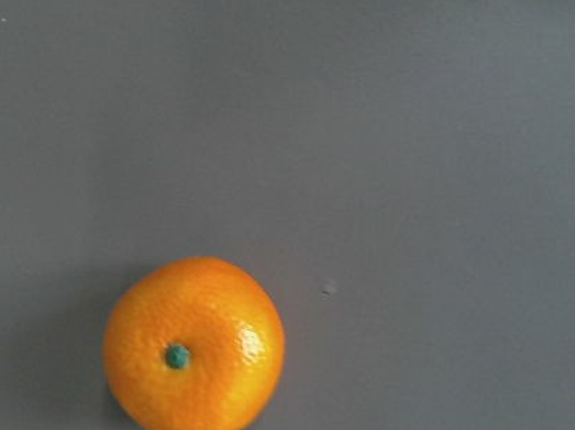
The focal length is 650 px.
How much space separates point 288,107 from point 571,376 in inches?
6.59

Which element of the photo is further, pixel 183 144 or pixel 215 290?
pixel 183 144

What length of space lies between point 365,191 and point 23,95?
166mm

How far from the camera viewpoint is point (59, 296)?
294 millimetres

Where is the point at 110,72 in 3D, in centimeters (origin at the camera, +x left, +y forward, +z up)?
(8.3, 30.1, 6.7)

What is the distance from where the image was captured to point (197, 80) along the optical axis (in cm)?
29.8

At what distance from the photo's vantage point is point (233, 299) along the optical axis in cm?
23.9

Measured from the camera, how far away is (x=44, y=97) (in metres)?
0.302

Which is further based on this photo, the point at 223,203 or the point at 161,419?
the point at 223,203

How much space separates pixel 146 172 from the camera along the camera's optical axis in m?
0.296

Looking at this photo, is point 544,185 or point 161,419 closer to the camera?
point 161,419

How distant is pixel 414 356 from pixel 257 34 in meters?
0.160

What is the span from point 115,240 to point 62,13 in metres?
0.111

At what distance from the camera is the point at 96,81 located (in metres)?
0.301

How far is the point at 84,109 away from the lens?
0.985 ft

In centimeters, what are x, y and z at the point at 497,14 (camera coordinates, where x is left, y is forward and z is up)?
(-9.1, 29.2, 8.7)

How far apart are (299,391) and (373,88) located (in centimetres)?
13.8

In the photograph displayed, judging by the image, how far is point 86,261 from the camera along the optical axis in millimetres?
294

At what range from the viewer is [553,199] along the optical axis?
28.4 cm

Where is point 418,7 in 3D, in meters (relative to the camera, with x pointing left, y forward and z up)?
(-0.057, 0.294, 0.091)

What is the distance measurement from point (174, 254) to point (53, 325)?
6.6 centimetres
